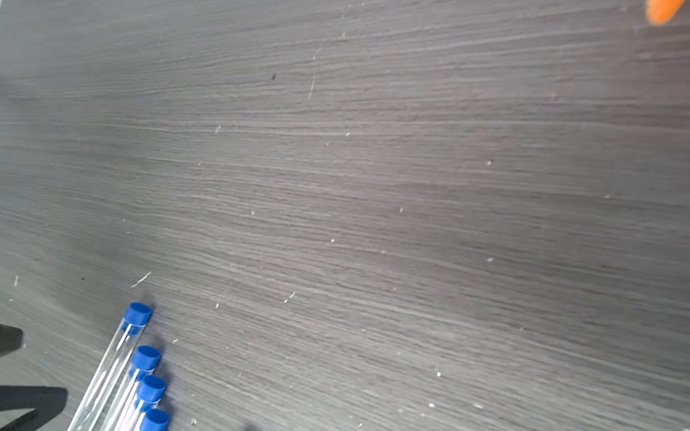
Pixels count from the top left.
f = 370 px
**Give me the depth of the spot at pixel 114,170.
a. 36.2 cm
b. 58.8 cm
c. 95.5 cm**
a. 36.2 cm

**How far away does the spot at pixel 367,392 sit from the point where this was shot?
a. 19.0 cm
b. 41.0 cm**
a. 19.0 cm

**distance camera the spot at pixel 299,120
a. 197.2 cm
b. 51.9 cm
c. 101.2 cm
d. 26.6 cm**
d. 26.6 cm

